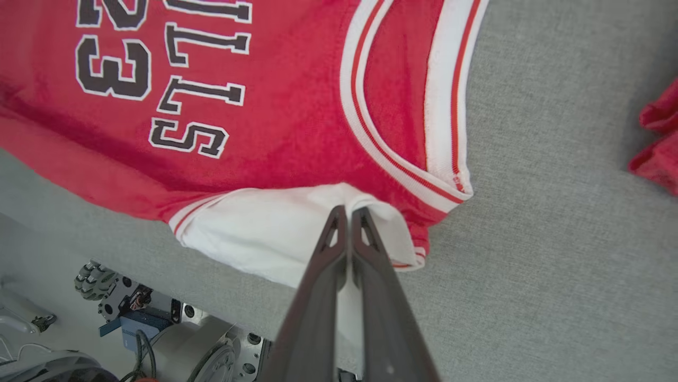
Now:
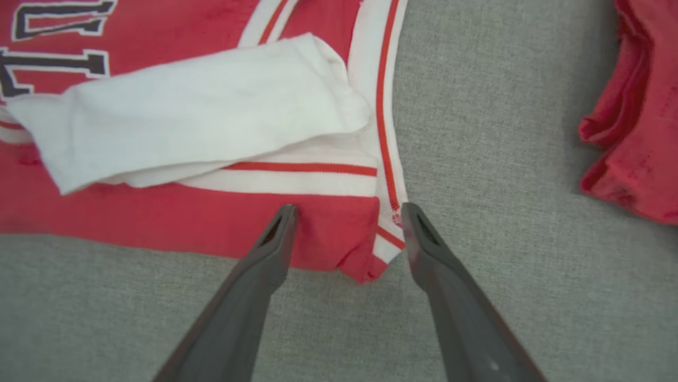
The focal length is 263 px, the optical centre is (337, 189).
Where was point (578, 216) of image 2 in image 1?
[620, 190]
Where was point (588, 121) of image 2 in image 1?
[651, 107]
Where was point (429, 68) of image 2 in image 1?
[506, 46]
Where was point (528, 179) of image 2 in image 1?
[580, 154]
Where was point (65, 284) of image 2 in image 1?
hidden
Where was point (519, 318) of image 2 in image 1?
[544, 263]
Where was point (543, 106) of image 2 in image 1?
[613, 87]
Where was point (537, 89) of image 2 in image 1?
[611, 70]
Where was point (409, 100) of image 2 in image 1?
[481, 78]
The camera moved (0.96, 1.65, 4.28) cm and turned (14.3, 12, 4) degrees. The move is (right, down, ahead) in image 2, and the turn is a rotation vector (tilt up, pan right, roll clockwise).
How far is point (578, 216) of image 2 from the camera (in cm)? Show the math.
Match in image 1: (620, 190)
Lens distortion: too large to triangulate
Depth ≈ 12.6 cm
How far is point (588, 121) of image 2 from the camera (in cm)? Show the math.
Match in image 1: (651, 107)
Lens distortion: too large to triangulate
Depth ≈ 11.9 cm
